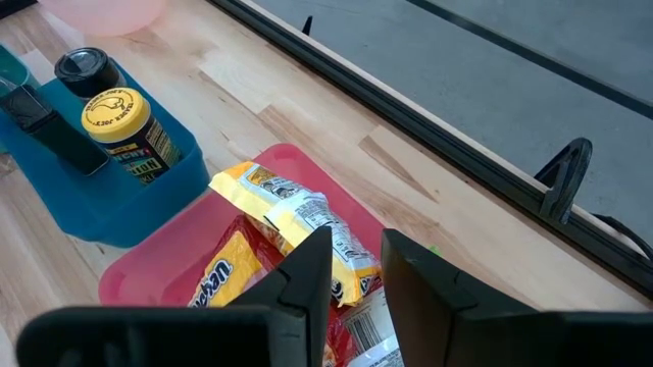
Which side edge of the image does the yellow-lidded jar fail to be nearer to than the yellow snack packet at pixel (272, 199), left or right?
right

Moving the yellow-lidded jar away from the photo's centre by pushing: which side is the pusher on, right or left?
right

